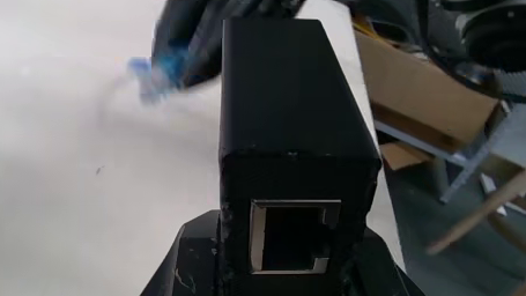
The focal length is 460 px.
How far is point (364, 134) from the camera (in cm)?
6.9
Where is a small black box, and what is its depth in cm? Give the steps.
Location: (298, 152)
Endpoints: (221, 205), (370, 205)
Size in the image = 370 - 221 = 149 px
Physical size ≈ 2.2 cm
Distance from the camera = focal length × physical size / size in the image = 460 × 2.2 / 149 = 6.8 cm
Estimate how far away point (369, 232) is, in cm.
8.3
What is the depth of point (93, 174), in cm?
26.0
